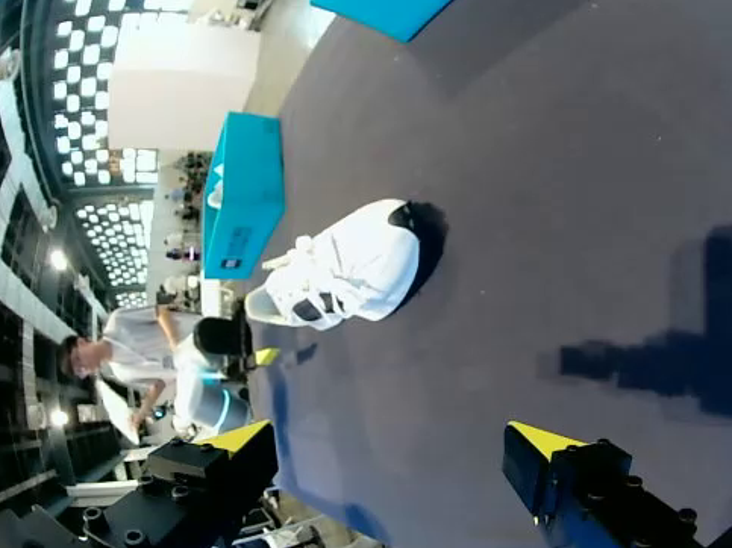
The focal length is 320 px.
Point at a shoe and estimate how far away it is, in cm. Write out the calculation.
Location: (341, 273)
Opposite edges: (317, 235), (354, 315)
Size in pixels = √((354 − 317)² + (315 − 235)²) = 88 px
Real size ≈ 9.4 cm
Distance = focal length × real size ÷ size in pixels = 320 × 9.4 ÷ 88 = 34.2 cm
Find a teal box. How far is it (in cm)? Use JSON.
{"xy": [237, 230], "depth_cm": 63.0}
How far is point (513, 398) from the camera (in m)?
0.244
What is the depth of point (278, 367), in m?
0.703
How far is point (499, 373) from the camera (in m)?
0.254
